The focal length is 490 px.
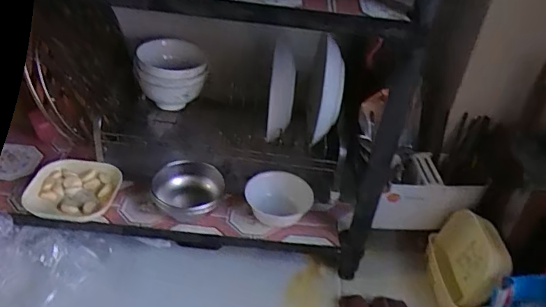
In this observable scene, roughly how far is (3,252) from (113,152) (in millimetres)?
225

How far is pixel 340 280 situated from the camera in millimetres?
814

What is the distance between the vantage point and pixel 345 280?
0.815 meters

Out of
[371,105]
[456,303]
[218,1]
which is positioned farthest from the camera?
[371,105]

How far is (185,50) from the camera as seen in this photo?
91.8 cm

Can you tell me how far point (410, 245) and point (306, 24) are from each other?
1.653ft

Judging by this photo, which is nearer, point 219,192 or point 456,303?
point 456,303

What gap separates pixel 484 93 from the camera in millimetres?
993

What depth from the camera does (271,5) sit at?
1.750 feet

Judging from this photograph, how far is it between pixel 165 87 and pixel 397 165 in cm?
43.1

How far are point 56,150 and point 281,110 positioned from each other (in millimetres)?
418

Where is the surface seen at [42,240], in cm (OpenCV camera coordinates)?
(-36.4, 13.7, 77.3)

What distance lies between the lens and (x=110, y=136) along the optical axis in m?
0.814

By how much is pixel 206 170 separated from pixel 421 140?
1.358ft

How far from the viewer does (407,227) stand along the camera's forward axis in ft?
2.802

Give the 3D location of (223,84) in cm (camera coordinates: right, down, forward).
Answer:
(-9.9, -13.8, 97.5)

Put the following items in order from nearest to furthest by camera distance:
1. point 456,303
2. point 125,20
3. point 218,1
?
point 218,1 → point 456,303 → point 125,20

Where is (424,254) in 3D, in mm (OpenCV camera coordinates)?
(273, 182, 884)

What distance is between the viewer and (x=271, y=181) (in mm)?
829

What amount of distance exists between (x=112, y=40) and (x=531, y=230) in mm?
783

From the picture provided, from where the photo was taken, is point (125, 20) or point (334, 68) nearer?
point (334, 68)

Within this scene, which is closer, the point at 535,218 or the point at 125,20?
the point at 535,218

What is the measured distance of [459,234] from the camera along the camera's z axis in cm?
80.0
